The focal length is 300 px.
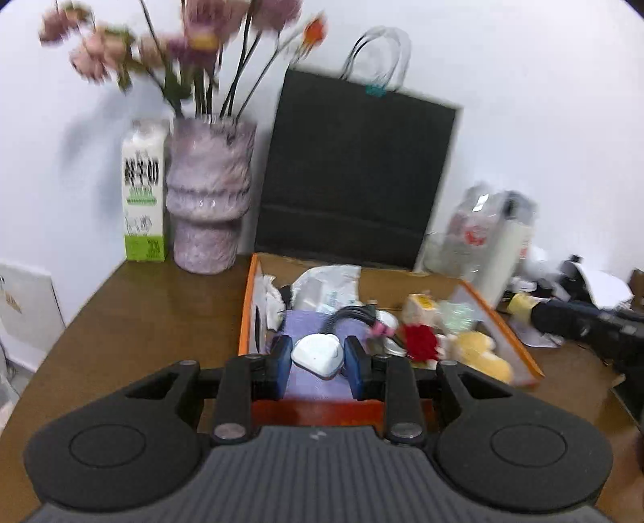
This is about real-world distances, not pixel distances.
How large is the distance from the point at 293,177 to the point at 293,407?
11.52 inches

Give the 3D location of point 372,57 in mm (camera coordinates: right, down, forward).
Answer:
(83, -335, 406)

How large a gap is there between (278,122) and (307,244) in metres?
0.18

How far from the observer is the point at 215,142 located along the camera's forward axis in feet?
1.15

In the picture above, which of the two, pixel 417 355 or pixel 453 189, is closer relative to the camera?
pixel 417 355

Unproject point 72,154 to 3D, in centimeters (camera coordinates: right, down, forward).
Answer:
(-50.8, -22.3, 42.8)

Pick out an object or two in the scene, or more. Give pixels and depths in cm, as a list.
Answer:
- orange box [524,354]: 29.1 cm

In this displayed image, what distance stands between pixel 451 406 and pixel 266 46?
51.2cm

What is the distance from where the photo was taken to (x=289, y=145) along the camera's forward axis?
0.38 m

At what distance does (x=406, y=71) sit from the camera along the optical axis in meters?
0.42

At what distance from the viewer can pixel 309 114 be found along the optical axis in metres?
0.36

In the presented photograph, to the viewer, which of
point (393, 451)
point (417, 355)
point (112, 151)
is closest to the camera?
point (393, 451)

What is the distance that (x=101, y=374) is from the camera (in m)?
0.24

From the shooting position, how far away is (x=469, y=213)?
1.689 ft

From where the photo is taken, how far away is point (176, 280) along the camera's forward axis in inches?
16.41

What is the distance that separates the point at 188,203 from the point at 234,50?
264 millimetres

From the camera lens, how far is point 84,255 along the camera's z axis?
1.738 ft

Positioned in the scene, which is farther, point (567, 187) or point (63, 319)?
point (63, 319)
